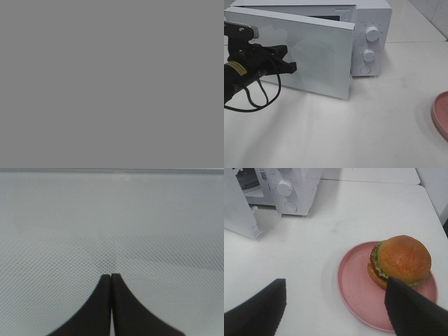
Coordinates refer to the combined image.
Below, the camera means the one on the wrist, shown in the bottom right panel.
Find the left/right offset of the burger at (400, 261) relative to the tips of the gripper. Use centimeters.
right 11.5
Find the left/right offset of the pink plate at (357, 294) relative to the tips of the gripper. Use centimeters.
right 5.0
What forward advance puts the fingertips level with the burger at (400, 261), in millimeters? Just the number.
168
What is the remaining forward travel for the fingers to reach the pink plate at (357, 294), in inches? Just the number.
8.2
